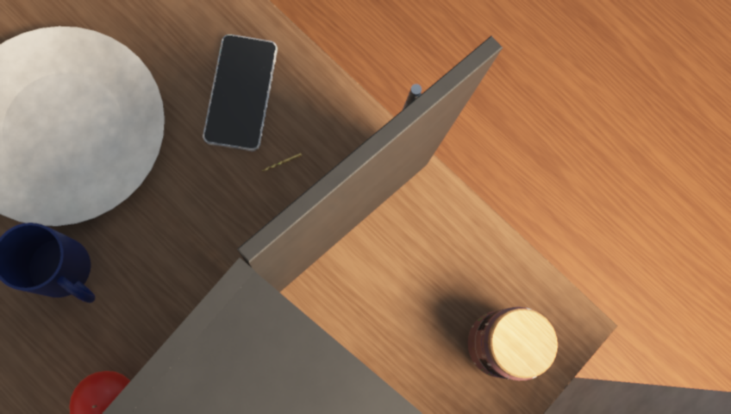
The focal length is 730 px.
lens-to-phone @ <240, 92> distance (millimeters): 965
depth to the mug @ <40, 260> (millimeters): 906
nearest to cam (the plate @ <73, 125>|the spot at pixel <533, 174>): plate @ <73, 125>
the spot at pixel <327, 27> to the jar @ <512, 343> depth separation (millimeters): 829
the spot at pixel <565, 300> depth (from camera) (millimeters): 954
